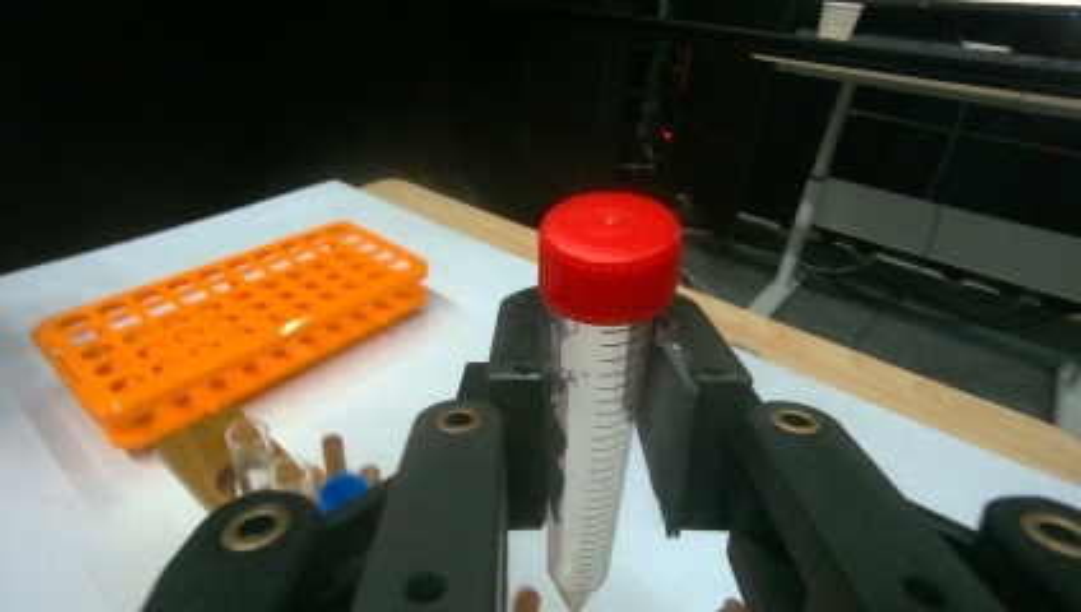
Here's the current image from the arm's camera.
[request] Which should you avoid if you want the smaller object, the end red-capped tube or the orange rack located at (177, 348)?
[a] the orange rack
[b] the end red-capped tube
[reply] [a] the orange rack
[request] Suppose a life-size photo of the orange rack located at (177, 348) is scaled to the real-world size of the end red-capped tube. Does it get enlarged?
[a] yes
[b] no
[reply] [b] no
